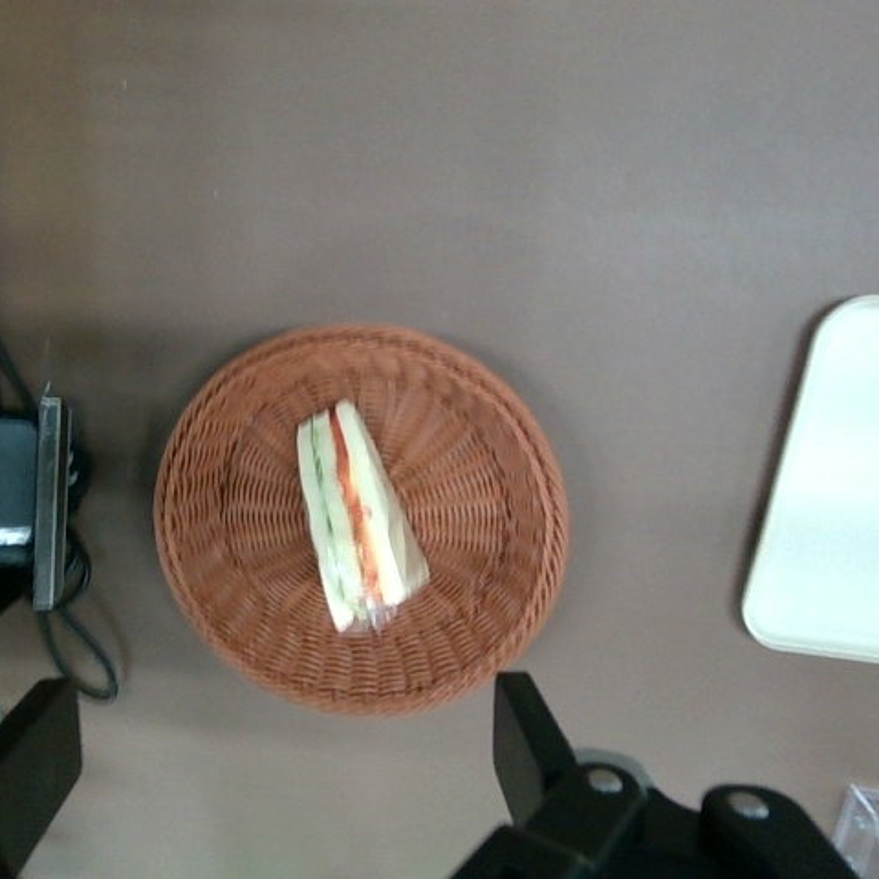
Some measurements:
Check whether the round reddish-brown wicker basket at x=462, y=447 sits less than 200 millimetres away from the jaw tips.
No.

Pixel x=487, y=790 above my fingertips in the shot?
No.

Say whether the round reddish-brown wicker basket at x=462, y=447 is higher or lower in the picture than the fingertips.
Higher.

